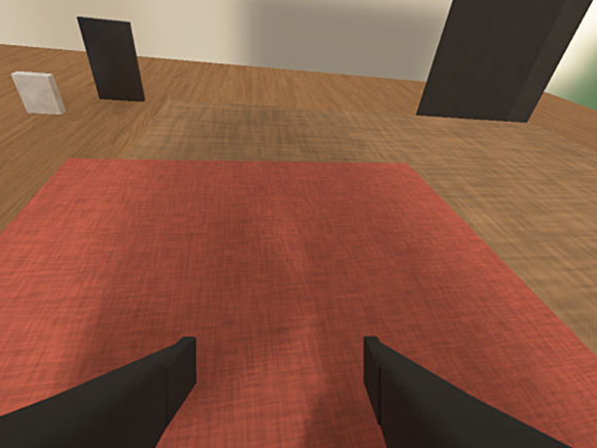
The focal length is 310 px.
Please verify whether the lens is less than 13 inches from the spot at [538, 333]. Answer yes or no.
Yes.
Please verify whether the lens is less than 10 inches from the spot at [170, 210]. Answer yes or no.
Yes.
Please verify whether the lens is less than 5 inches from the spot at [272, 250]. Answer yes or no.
No.
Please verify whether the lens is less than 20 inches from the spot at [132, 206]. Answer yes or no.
Yes.
